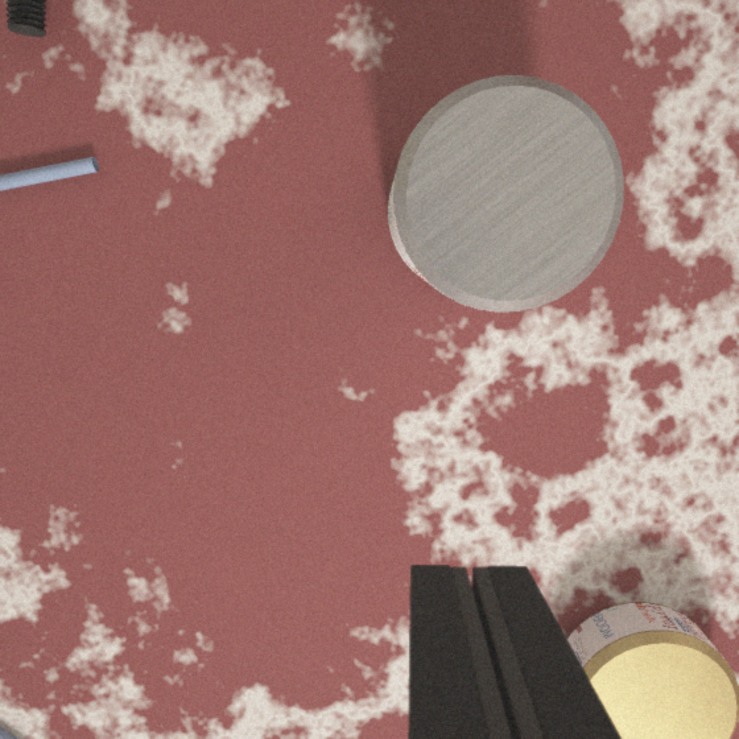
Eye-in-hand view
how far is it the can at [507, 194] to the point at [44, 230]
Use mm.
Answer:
230 millimetres
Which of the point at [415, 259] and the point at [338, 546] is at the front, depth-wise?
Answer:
the point at [415, 259]
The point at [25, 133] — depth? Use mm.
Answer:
315 millimetres
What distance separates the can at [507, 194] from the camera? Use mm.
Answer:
212 millimetres
